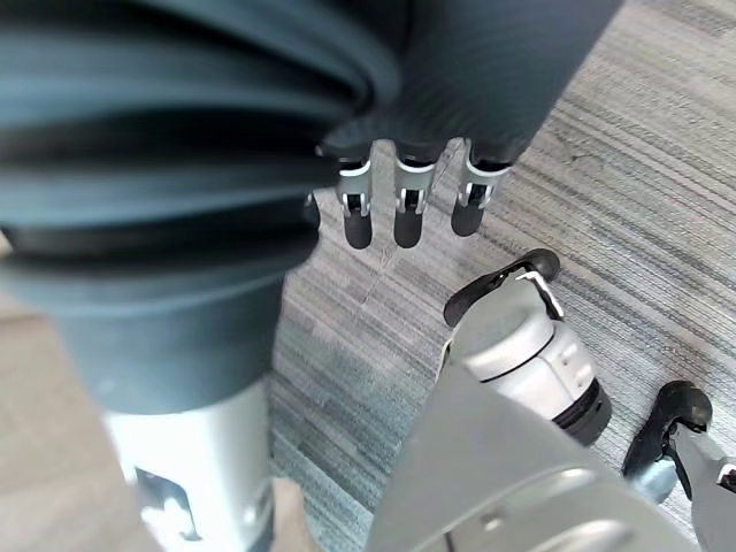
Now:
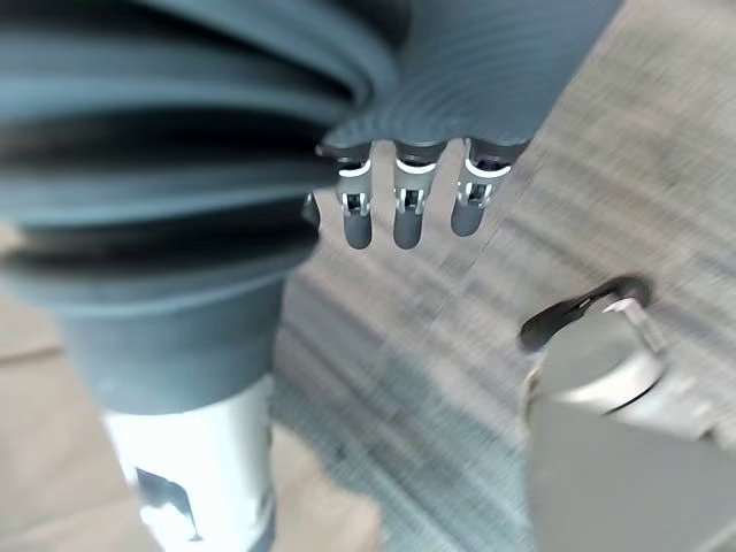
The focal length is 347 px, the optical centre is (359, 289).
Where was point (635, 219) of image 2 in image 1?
[541, 195]
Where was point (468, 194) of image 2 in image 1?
on the gripper
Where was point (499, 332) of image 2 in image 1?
[429, 310]
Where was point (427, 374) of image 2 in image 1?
[357, 357]
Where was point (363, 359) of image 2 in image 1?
[292, 347]
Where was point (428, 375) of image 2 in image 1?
[358, 358]
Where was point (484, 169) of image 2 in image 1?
on the gripper
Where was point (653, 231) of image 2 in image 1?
[557, 206]
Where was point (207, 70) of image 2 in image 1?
on the gripper
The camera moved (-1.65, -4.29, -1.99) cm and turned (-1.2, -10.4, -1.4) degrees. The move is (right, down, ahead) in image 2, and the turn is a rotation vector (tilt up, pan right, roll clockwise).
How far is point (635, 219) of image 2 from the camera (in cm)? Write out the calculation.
Match in image 1: (541, 195)
Lens distortion: small
Corrected for the turn = (541, 195) rotated by (1.2, 10.4, 1.4) degrees = (635, 181)
Shift in y = 181 − 219 = -38 px
Pixels from centre = 181 − 289 = -108 px
Depth = (focal length × move down − pixels from centre × move ahead) ÷ shift = (347 × (-4.29) − (-108) × (-1.99)) ÷ (-38) = (-1488.63 − 214.92) ÷ (-38) = -1703.55 ÷ (-38) = 44.8 cm
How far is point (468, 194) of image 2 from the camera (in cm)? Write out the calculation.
Match in image 1: it moves with the camera, so can't triangulate
Depth ≈ 15.6 cm
